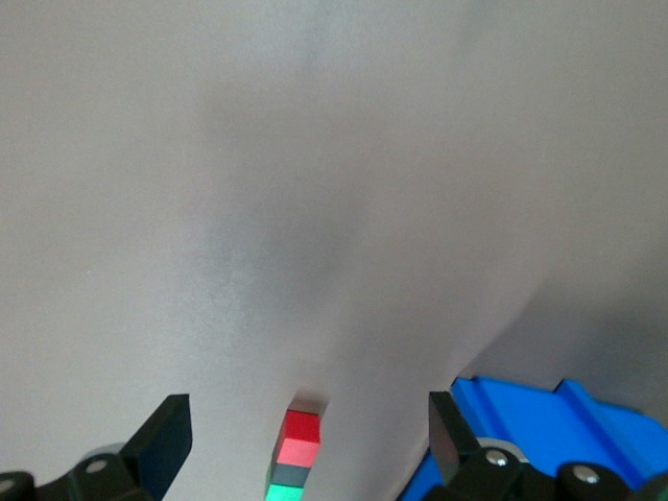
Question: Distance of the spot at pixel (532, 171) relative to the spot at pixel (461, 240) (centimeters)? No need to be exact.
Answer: approx 8 cm

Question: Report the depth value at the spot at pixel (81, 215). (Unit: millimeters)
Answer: Depth: 310 mm.

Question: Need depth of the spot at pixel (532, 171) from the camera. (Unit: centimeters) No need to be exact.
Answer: 32 cm.

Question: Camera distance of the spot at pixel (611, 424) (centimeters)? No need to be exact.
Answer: 37 cm from the camera.

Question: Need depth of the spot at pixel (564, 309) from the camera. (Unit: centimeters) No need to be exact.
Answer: That's 38 cm.

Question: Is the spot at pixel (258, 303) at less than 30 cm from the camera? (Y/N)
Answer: N

